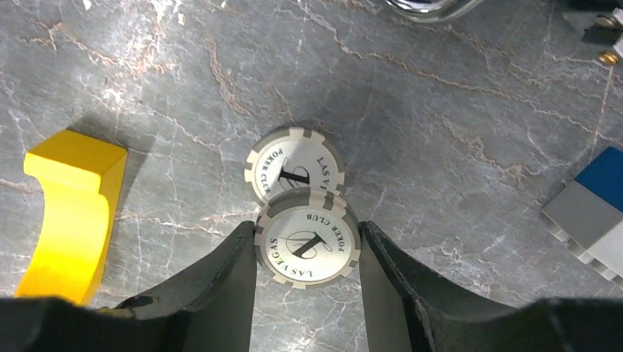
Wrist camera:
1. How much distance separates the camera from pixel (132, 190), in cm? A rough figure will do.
approx. 16 cm
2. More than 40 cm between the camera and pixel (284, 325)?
no
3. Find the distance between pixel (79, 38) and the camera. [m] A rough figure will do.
approx. 0.13 m
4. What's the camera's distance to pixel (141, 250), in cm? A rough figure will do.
approx. 17 cm
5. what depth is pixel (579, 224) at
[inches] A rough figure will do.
approx. 6 in
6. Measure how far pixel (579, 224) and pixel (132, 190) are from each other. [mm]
approx. 186 mm
